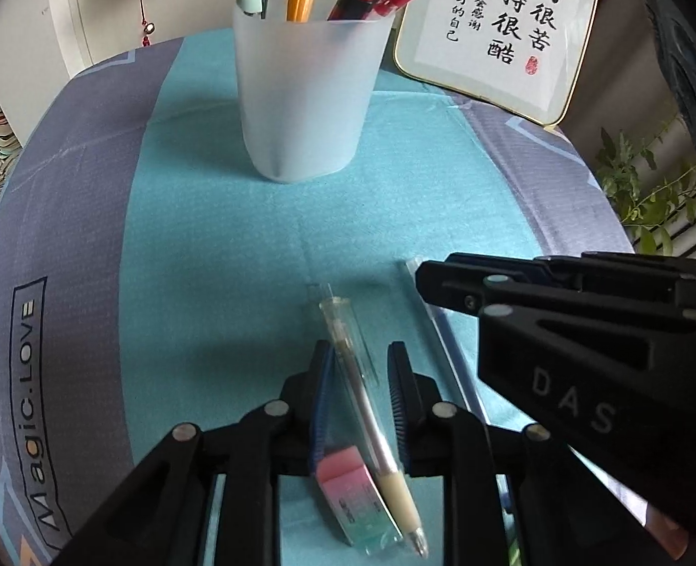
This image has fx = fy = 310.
- What distance separates the pink-and-green eraser at (358, 508) from the camera? In centimetres, please.
= 9.8
- What's the distance from my viewpoint to the frosted pen cup at (308, 97)? In centimetres, please.
= 11.6
- Estimate, in the real 3D scene, the distance from pixel (295, 32) to the frosted pen cup at (308, 97). In centimetres, please.
= 3.4
- How far does pixel (280, 296) lie from the point of view of this shot? In centimetres, please.
= 13.9
- Say whether pixel (446, 318) is located less than 30 cm from the camera that shot this. Write 1 for yes and 0 for no.
= 1
- Please verify whether the lens is less than 5 cm from pixel (295, 32). Write 1 for yes and 0 for no.
= 0
